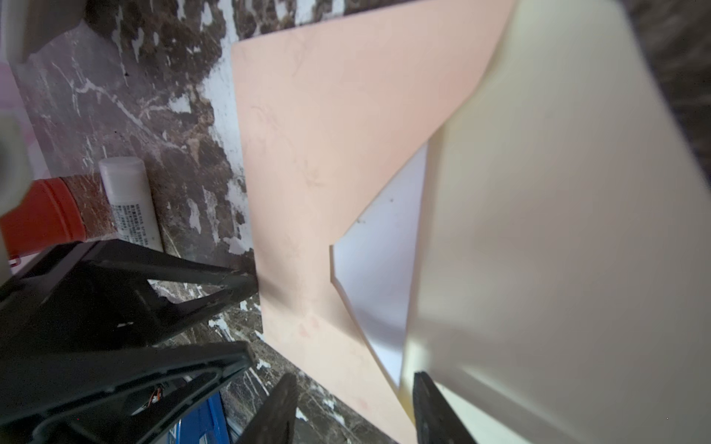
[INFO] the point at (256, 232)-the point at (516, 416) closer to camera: point at (516, 416)
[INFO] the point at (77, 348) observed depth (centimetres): 11.4
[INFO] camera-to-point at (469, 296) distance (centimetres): 8.6
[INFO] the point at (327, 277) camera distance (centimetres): 11.8
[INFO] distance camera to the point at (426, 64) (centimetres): 7.3
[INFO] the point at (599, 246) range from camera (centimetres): 6.4
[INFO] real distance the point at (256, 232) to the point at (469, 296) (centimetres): 11.0
